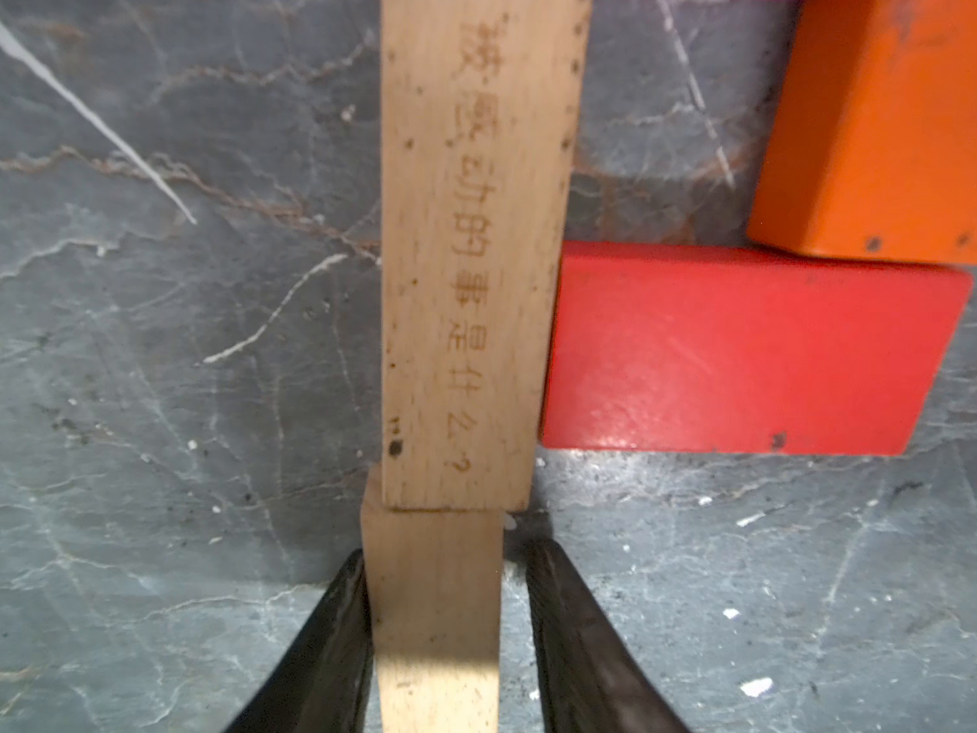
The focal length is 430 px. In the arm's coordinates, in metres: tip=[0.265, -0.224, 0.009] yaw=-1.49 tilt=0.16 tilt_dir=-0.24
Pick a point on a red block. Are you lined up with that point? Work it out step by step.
Red block: pixel (716, 350)
Where the gripper would land: (455, 576)
Offset right in the image ≈ 0.038 m
Offset up in the image ≈ 0.055 m
Image right, in the arm's axes = (cos(yaw), sin(yaw)) = (cos(-1.49), sin(-1.49)) = (0.081, -0.997)
Image up, in the arm's axes = (-sin(yaw), cos(yaw)) = (0.997, 0.081)
Move = offset right × image right + offset up × image up = 0.038 × (0.081, -0.997) + 0.055 × (0.997, 0.081) = (0.058, -0.033) m
Goal = tip + move = (0.265, -0.224) + (0.058, -0.033) = (0.323, -0.257) m
Distance to move = √(0.058² + (-0.033)²) = 0.067 m
Lined up (within 0.02 m)? 0.067 ≥ 0.02, so no
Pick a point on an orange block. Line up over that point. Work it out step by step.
Orange block: pixel (932, 69)
Where the gripper would land: (455, 576)
Offset right in the image ≈ 0.057 m
Offset up in the image ≈ 0.089 m
Image right, in the arm's axes = (cos(yaw), sin(yaw)) = (cos(-1.49), sin(-1.49)) = (0.081, -0.997)
Image up, in the arm's axes = (-sin(yaw), cos(yaw)) = (0.997, 0.081)
Move = offset right × image right + offset up × image up = 0.057 × (0.081, -0.997) + 0.089 × (0.997, 0.081) = (0.093, -0.050) m
Goal = tip + move = (0.265, -0.224) + (0.093, -0.050) = (0.358, -0.274) m
Distance to move = √(0.093² + (-0.050)²) = 0.106 m
Lined up to begin with (within 0.02 m)? 0.106 ≥ 0.02, so no
